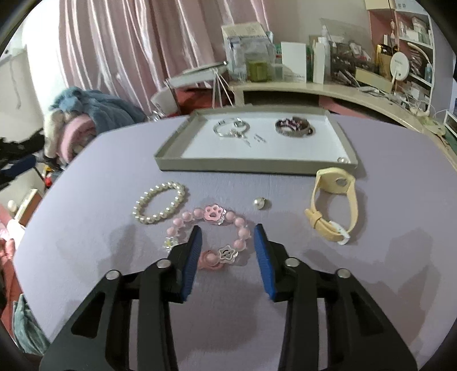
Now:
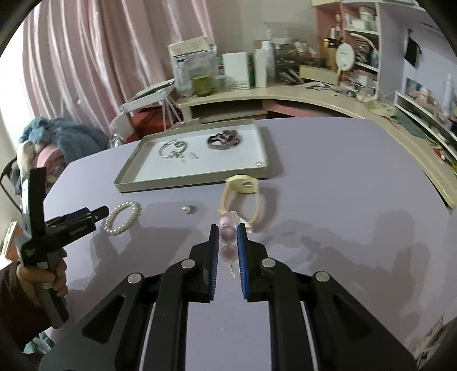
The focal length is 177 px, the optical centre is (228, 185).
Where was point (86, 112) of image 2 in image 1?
[125, 87]
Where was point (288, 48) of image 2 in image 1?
[344, 48]
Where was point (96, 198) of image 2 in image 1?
[129, 174]
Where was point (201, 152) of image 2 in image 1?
[268, 136]
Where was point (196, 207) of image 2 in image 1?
[270, 203]
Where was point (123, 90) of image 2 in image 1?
[168, 68]
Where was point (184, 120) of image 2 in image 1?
[236, 104]
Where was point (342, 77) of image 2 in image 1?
[396, 87]
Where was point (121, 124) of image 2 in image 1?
[164, 99]
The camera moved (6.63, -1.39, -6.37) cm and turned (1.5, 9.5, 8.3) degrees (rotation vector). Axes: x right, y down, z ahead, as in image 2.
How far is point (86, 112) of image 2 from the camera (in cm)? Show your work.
Match in image 1: (125, 87)
Lens distortion: too large to triangulate
Depth ≈ 88.4 cm
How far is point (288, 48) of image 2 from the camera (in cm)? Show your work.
Match in image 1: (344, 48)
Lens distortion: too large to triangulate
Depth ≈ 73.5 cm
